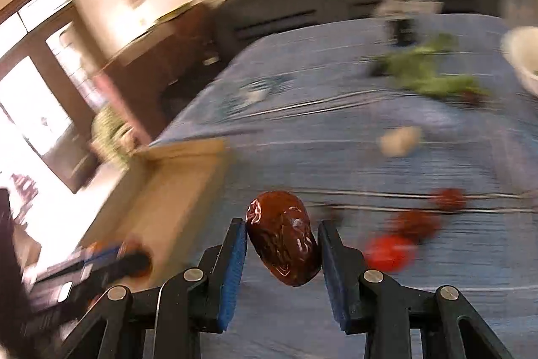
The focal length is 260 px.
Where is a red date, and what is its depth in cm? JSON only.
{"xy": [284, 237], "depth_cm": 10.4}
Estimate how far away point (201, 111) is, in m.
0.511
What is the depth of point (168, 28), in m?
1.455
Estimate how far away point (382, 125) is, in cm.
29.1
